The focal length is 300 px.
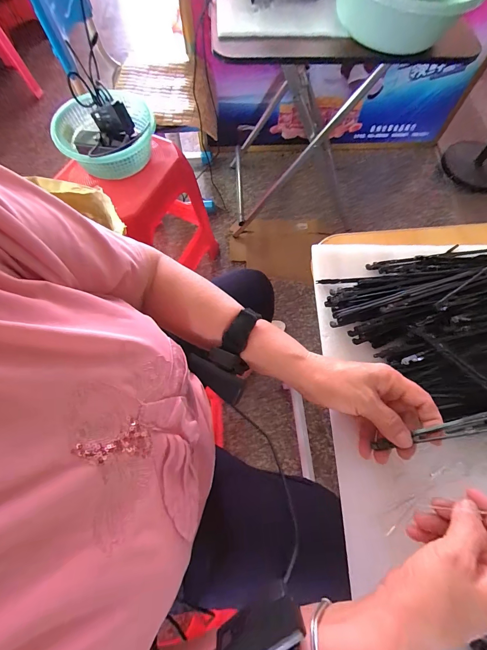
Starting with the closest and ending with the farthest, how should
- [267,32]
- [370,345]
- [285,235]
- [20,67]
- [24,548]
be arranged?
[24,548] < [370,345] < [267,32] < [285,235] < [20,67]

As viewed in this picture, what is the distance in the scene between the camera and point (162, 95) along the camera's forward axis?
994 mm

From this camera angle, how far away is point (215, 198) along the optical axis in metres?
1.319

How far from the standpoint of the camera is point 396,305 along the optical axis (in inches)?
13.66

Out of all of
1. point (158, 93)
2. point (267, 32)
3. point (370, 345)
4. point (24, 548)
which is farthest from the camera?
point (158, 93)

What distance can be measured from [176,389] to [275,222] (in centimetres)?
121.4

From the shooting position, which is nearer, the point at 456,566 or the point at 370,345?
the point at 456,566

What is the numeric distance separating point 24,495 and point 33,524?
1.6cm

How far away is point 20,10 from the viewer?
176.9 cm

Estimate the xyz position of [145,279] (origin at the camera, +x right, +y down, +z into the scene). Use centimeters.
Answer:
(-10.8, -5.0, 33.0)

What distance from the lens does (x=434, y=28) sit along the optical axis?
612 millimetres

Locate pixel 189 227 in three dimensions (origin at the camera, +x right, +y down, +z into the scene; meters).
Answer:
(-0.232, -0.418, 1.292)

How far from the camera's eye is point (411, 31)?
624 mm

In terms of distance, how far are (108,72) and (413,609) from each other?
5.044 ft

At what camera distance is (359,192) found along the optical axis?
1432 millimetres

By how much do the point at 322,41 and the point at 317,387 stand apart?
30.68 inches

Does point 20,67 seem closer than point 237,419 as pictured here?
No

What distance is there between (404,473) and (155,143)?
0.934 metres

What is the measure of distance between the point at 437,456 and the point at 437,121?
1.627 m

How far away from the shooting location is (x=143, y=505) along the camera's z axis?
0.212 meters

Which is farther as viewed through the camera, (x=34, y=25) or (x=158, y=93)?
(x=34, y=25)

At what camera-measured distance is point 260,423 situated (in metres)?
1.015

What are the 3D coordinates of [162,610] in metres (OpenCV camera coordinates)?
(-0.059, 0.207, 0.218)
